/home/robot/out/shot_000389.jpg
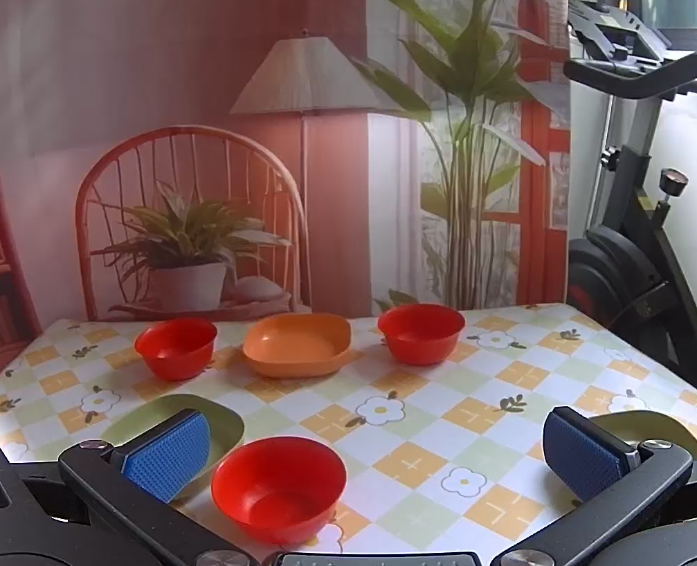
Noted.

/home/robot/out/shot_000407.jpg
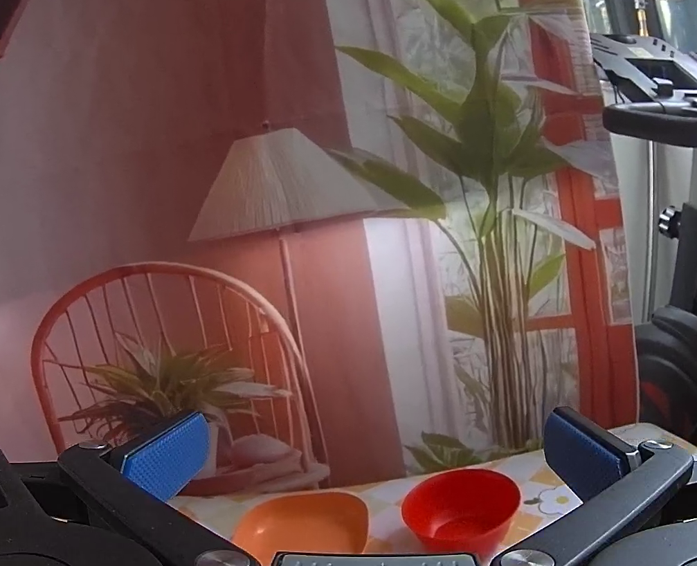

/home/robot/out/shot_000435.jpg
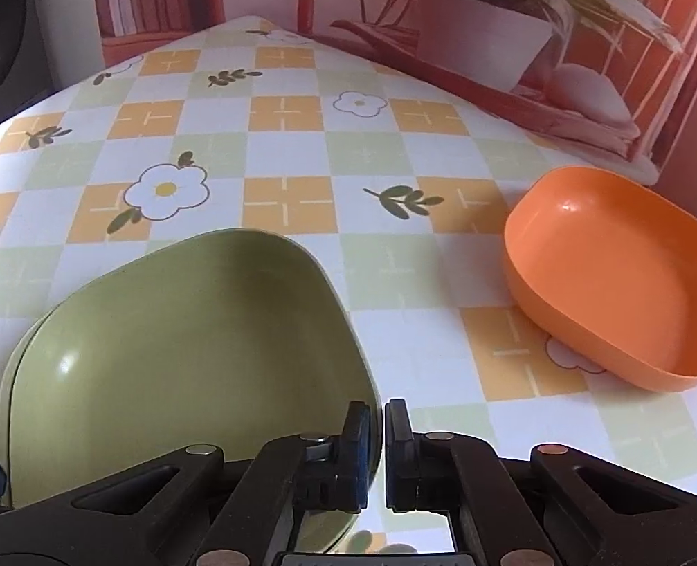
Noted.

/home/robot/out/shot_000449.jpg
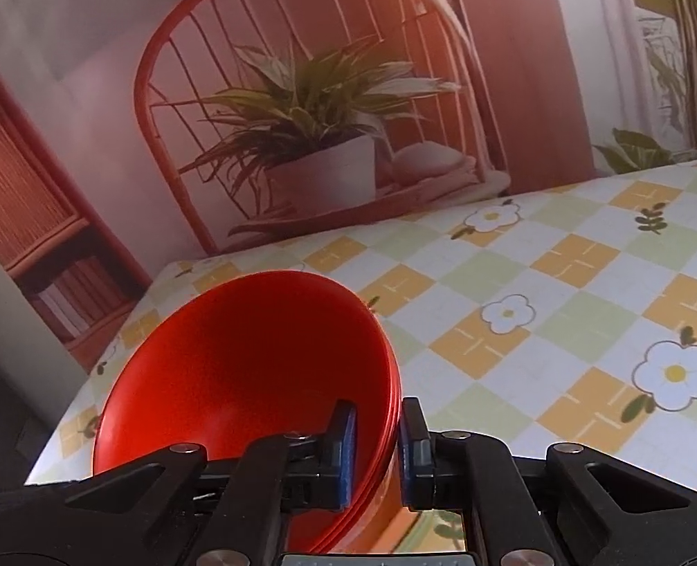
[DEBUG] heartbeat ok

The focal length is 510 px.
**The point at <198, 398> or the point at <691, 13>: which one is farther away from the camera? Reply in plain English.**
My answer is the point at <691, 13>.

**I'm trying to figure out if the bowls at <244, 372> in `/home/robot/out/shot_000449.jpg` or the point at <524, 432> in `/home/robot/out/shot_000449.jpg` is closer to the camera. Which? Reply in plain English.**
The bowls at <244, 372> in `/home/robot/out/shot_000449.jpg`.

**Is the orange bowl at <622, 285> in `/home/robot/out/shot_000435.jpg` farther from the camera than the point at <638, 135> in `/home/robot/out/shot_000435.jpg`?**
no

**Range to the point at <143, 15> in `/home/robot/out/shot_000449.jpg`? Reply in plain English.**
Its depth is about 50 cm.

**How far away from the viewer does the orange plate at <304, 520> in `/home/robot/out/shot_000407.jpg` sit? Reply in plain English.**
Looks like 54 cm.

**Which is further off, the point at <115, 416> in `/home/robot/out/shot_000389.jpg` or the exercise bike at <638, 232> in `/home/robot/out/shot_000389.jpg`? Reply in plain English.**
Farther: the exercise bike at <638, 232> in `/home/robot/out/shot_000389.jpg`

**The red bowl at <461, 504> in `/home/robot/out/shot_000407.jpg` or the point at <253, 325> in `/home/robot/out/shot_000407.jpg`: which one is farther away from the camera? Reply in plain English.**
The point at <253, 325> in `/home/robot/out/shot_000407.jpg` is more distant.

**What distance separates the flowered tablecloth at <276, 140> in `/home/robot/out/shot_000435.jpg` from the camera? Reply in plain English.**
Close to 36 cm.

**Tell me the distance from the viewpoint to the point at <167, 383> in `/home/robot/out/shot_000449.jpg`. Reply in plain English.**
I'd say 18 cm.

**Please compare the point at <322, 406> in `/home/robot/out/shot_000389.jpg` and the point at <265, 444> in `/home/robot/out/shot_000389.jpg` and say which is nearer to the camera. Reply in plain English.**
The point at <265, 444> in `/home/robot/out/shot_000389.jpg`, I think.

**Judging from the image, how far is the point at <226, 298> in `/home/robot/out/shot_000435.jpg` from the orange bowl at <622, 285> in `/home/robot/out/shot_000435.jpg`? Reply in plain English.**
The distance is about 22 cm.

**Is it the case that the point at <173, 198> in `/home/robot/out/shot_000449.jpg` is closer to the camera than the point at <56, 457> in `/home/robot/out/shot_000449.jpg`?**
no

